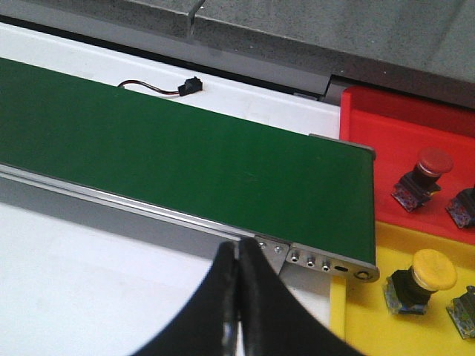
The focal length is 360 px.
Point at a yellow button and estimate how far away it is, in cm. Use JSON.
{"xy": [434, 271], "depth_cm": 31.7}
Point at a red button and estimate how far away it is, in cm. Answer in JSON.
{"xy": [434, 159], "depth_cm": 41.0}
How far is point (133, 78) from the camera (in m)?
0.575
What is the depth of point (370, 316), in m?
0.362
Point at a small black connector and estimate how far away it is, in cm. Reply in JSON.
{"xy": [191, 85], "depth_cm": 56.2}
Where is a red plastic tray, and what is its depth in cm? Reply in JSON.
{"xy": [399, 125], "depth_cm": 56.9}
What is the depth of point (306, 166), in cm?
39.3
